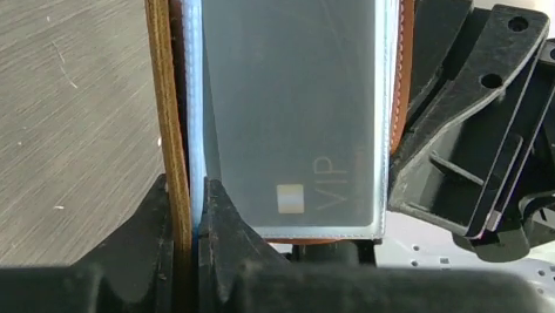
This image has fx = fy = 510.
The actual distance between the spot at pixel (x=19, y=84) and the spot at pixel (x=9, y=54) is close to 0.020m.
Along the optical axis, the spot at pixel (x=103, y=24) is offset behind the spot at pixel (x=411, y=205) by 0.203m.
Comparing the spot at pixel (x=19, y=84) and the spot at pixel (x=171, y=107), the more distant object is the spot at pixel (x=19, y=84).
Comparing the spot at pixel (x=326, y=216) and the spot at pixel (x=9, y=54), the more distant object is the spot at pixel (x=9, y=54).
